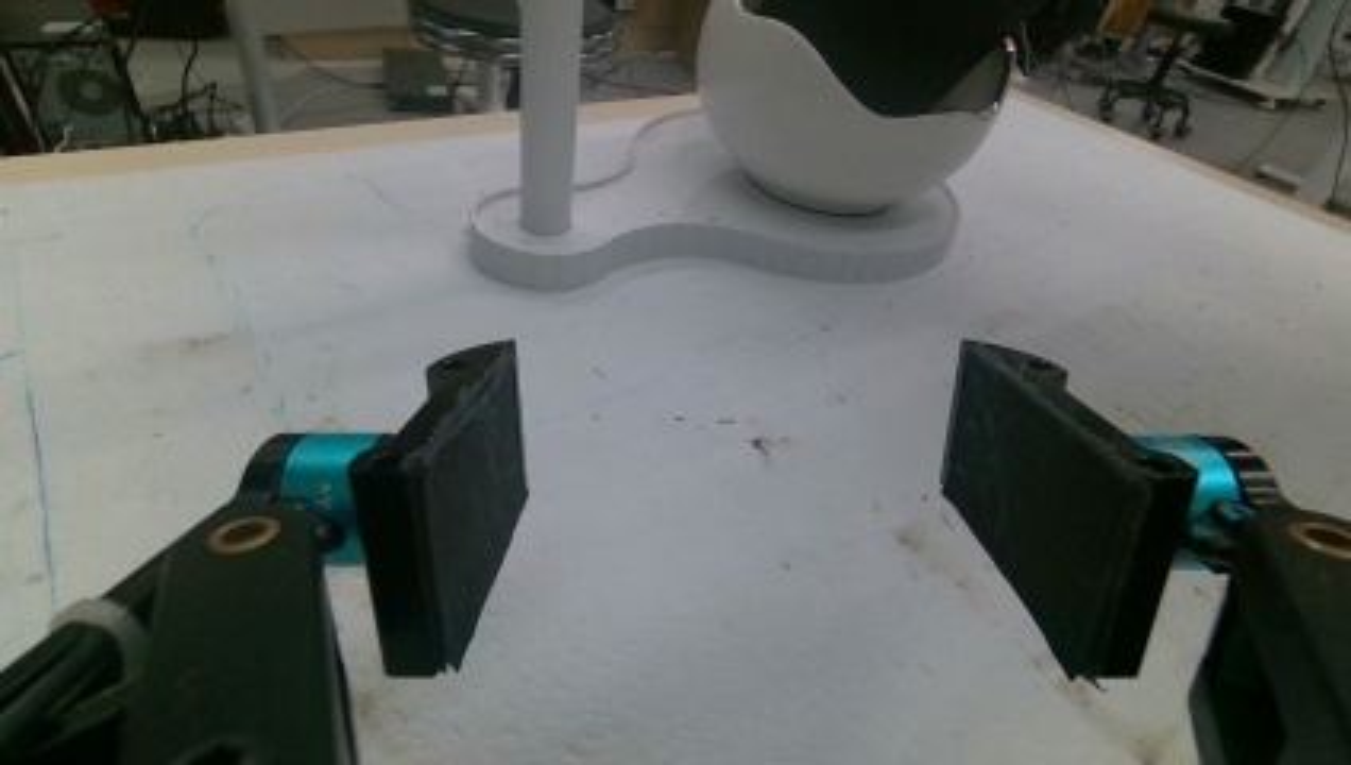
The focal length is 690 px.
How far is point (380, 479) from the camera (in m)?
0.072
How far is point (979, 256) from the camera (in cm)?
34.5
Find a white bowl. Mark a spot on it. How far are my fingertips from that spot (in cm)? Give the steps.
Where the fingertips would meet: pixel (734, 428), depth ≈ 11.4 cm
White bowl: pixel (845, 160), depth ≈ 28.3 cm
Ahead = object depth - fingertip depth = 28.3 - 11.4 = 16.9 cm
Right of the fingertips ≈ 6.0 cm
Down from the fingertips ≈ -9.8 cm
Total distance = √(ahead² + right² + down²) = √(16.9² + 6.0² + (-9.8)²) = 20.4 cm
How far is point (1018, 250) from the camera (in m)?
0.356
